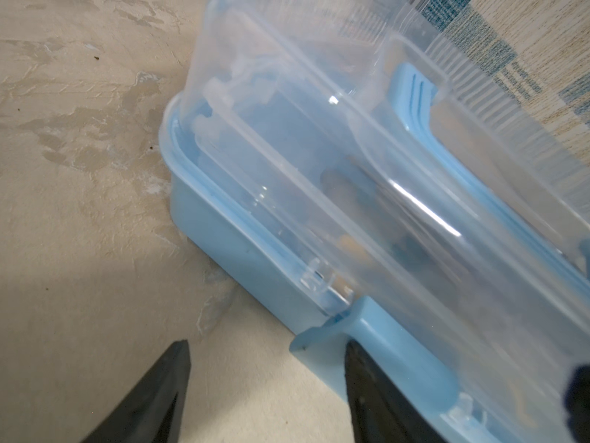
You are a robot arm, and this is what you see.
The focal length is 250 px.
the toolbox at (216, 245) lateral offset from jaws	Left: 1 in
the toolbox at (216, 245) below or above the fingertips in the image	Above
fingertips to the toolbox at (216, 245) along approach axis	2 in
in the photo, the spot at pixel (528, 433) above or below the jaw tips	Below
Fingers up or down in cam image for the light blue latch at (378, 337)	Up
